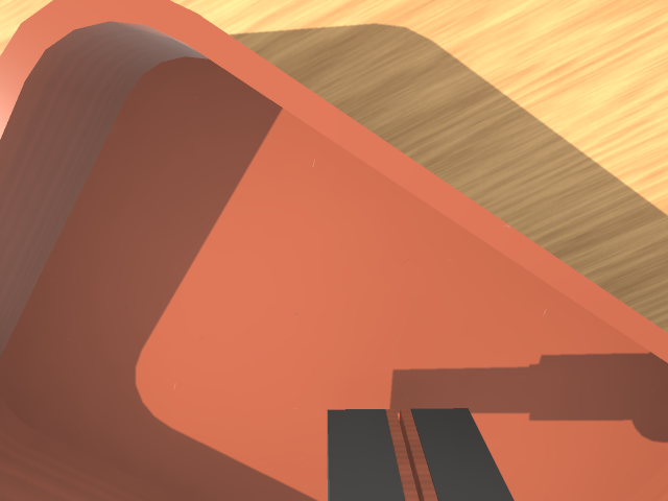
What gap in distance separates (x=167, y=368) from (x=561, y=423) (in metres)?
0.092

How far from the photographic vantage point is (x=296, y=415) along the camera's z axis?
10.1 cm

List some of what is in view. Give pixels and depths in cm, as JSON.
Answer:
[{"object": "tray", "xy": [271, 286], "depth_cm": 9.2}]

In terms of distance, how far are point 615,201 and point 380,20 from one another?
2.40 inches

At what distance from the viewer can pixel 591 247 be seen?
0.308ft

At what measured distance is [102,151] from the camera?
0.274 ft

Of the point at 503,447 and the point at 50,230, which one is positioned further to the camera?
the point at 503,447

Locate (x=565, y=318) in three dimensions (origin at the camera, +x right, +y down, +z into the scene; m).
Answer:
(0.051, 0.015, 0.095)

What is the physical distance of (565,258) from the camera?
3.72 inches

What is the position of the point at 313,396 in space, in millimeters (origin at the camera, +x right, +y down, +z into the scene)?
(-5, 33, 100)

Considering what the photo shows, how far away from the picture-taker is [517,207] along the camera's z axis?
91 mm

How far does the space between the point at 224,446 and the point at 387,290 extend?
2.14 inches

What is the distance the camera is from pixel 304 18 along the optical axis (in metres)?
0.080

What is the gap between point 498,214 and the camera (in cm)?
9.2

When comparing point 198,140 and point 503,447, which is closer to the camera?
point 198,140

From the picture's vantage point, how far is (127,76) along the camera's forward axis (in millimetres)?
76

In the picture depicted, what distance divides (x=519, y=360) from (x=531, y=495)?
0.039m
